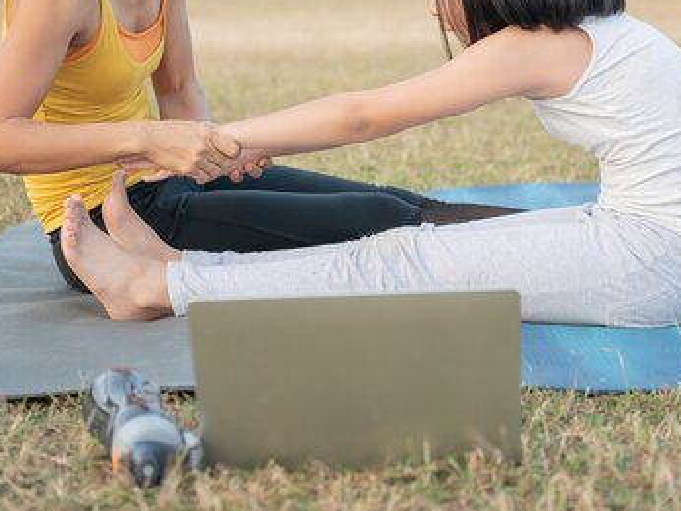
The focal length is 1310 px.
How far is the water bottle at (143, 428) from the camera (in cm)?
229.1
